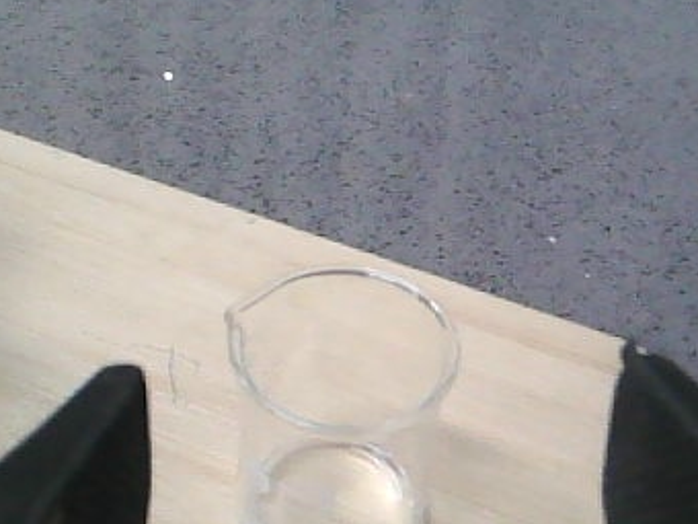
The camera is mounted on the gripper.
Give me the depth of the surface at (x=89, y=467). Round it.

9 cm

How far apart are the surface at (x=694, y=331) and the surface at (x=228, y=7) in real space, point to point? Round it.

28 cm

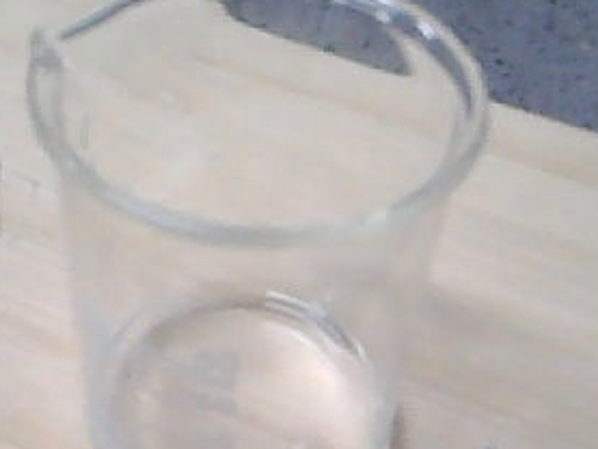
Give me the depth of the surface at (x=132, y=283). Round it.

13 cm

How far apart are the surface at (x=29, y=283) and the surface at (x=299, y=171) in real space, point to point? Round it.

6 cm

